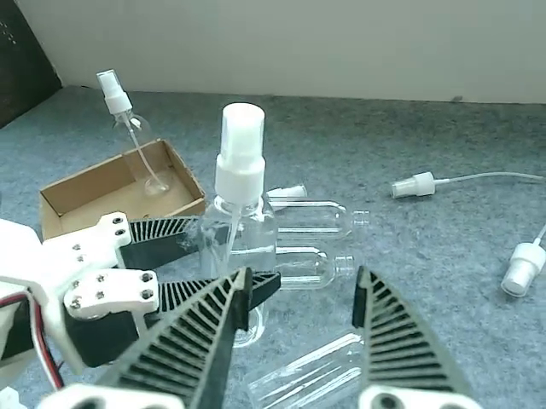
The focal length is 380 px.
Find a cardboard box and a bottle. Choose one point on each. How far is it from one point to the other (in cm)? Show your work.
Cardboard box: pixel (105, 187), depth ≈ 47.4 cm
Bottle: pixel (148, 172), depth ≈ 43.9 cm
Offset across the image ≈ 6.7 cm
Depth offset = 47.4 - 43.9 = 3.5 cm
Total distance = sqrt(offset across the image^2 + depth offset^2) = sqrt(6.7^2 + 3.5^2) = 7.6 cm
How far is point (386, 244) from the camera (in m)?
0.355
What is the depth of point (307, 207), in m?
0.407
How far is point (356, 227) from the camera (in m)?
0.376
